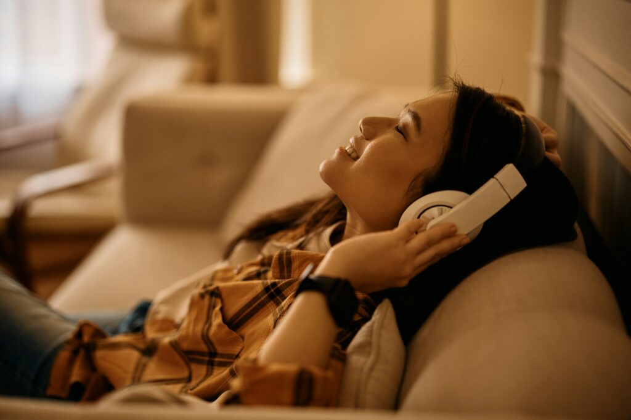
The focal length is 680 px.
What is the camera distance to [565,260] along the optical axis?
2.60ft

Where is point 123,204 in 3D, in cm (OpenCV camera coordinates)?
(-58, -2, 207)

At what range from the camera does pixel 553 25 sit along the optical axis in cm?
170

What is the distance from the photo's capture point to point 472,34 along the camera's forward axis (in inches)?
123

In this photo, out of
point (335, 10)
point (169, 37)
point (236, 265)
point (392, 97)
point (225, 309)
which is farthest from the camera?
point (335, 10)

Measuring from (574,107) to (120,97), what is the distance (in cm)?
201

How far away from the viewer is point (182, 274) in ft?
5.63

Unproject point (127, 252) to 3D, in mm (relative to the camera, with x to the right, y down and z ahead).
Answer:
(-517, 116, 1865)

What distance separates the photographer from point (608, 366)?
595mm

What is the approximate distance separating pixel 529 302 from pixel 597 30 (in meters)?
0.63

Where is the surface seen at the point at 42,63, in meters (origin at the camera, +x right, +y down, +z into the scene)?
(-1.44, -0.77, 3.59)

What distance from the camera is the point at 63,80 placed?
362 cm

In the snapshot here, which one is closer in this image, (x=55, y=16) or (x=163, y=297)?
(x=163, y=297)

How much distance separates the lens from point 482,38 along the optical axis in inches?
122

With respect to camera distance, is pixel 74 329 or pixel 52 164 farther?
pixel 52 164

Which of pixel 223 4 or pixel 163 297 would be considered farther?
pixel 223 4

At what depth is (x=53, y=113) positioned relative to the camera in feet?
11.9

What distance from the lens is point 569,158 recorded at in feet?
4.88

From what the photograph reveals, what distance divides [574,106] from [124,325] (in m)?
1.05

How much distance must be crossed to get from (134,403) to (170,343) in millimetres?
491

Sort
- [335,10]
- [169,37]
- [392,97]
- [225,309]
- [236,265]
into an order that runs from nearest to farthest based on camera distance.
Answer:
[225,309], [236,265], [392,97], [169,37], [335,10]

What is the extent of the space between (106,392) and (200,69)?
1.80 m

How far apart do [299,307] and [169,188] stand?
1.34 metres
